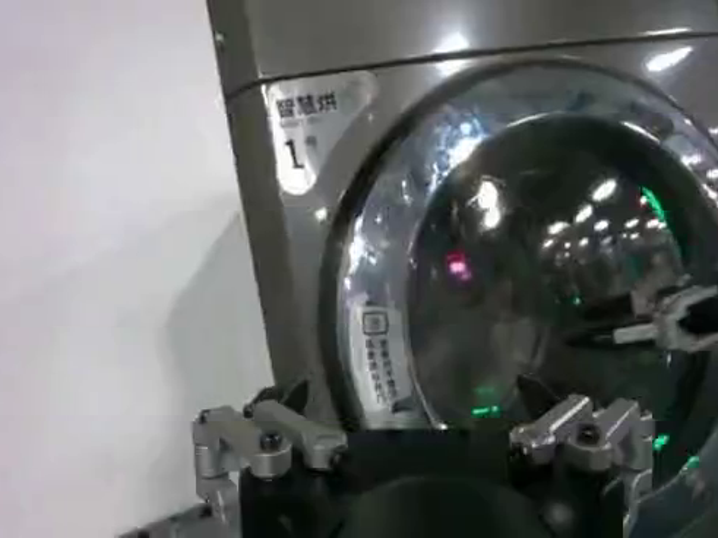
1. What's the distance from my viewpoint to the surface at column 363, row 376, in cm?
About 49.7 cm.
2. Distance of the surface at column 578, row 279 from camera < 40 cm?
No.
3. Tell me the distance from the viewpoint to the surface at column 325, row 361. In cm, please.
About 53.3 cm.
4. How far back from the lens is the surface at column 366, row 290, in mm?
About 505 mm.
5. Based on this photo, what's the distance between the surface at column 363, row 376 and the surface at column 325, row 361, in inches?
About 2.2 in.
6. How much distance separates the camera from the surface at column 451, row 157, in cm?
About 52.8 cm.
